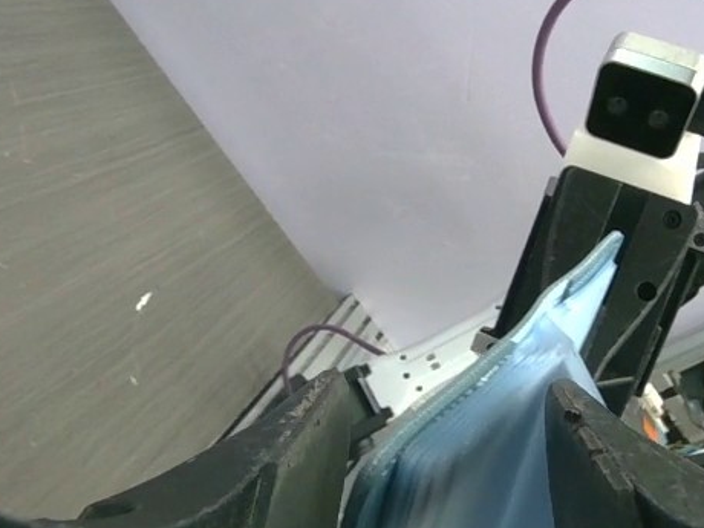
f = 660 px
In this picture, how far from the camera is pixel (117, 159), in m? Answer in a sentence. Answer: From where the picture was taken, pixel (117, 159) is about 0.772 m away.
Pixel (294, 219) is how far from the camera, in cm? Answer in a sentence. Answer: In this image, the depth of pixel (294, 219) is roughly 95.5 cm.
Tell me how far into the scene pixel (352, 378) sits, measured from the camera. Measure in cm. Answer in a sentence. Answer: In this image, the depth of pixel (352, 378) is roughly 62.7 cm.
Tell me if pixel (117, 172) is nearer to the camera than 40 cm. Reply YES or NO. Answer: NO.
